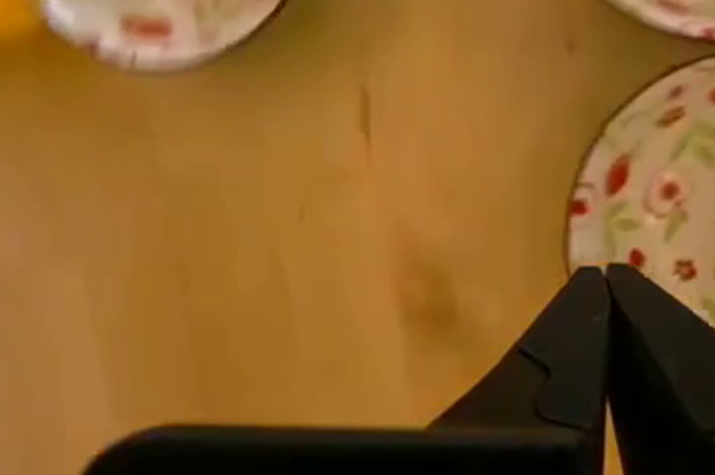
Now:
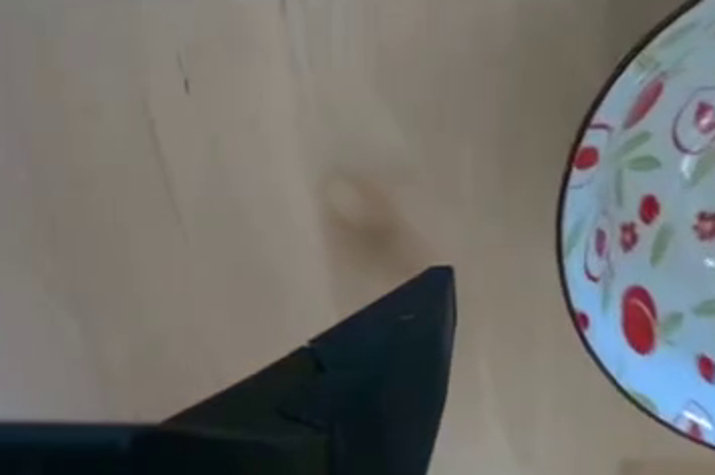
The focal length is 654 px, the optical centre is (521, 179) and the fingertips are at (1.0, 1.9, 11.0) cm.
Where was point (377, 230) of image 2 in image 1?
[441, 315]
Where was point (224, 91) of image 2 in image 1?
[327, 221]
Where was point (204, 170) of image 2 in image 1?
[312, 282]
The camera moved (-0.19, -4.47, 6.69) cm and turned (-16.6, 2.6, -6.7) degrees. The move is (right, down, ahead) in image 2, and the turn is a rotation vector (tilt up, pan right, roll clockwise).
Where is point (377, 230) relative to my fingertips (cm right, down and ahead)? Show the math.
Match in image 1: (441, 315)
Lens distortion: small
With the camera's turn undone = (441, 315) rotated by (16.6, -2.6, 6.7) degrees = (408, 112)
Disparity in y = 112 - 230 = -118 px
Pixels from centre = 112 - 179 = -67 px
Depth = (focal length · move down - pixels from centre · move ahead) / disparity = (654 · (-4.47) - (-67) · 6.69) / (-118) = (-2923.38 - (-448.23)) / (-118) = -2475.15 / (-118) = 21.0 cm
Right of the camera = (x - centre x) · depth / focal length = (377 - 521) · 21.0 / 654 = -4.6 cm
Down from the camera = (y - centre y) · depth / focal length = (230 - 179) · 21.0 / 654 = 1.6 cm
From the fingertips = (right, down, depth) - fingertips = (-4.6, 1.6, 21.0) - (1.0, 1.9, 11.0) = (-5.6, -0.3, 10.0) cm
Between the fingers? no
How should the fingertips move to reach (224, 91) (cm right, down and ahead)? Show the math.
Match in image 1: (327, 221)
Lens distortion: small
With the camera's turn undone = (327, 221) rotated by (16.6, -2.6, 6.7) degrees = (296, 2)
Disparity in y = 2 - 91 = -89 px
Pixels from centre = 2 - 179 = -177 px
Depth = (focal length · move down - pixels from centre · move ahead) / disparity = (654 · (-4.47) - (-177) · 6.69) / (-89) = (-2923.38 - (-1184.13)) / (-89) = -1739.25 / (-89) = 19.5 cm
Right of the camera = (x - centre x) · depth / focal length = (224 - 521) · 19.5 / 654 = -8.9 cm
Down from the camera = (y - centre y) · depth / focal length = (91 - 179) · 19.5 / 654 = -2.6 cm
From the fingertips = (right, down, depth) - fingertips = (-8.9, -2.6, 19.5) - (1.0, 1.9, 11.0) = (-9.9, -4.5, 8.5) cm
Between the fingers? no
